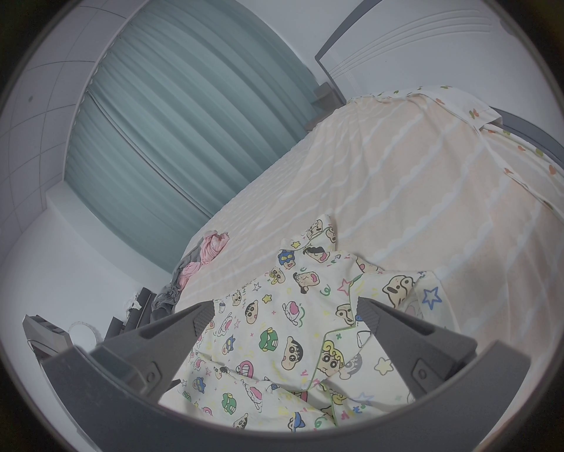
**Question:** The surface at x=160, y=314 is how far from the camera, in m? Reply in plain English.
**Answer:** From the look of it, the surface at x=160, y=314 is 0.565 m from the camera.

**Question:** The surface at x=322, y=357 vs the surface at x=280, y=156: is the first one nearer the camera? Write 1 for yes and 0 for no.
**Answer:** 1

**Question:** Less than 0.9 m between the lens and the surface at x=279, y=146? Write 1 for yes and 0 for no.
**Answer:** 0

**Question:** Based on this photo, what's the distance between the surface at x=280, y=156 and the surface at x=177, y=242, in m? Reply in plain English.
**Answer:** Measured in 3D, the distance from the surface at x=280, y=156 to the surface at x=177, y=242 is 1.748 m.

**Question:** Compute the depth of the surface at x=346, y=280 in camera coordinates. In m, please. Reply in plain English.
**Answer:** The estimated depth of the surface at x=346, y=280 from the camera is 0.205 m.

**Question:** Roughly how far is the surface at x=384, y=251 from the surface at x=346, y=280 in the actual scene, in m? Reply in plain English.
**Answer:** The actual distance between the surface at x=384, y=251 and the surface at x=346, y=280 is close to 0.080 m.

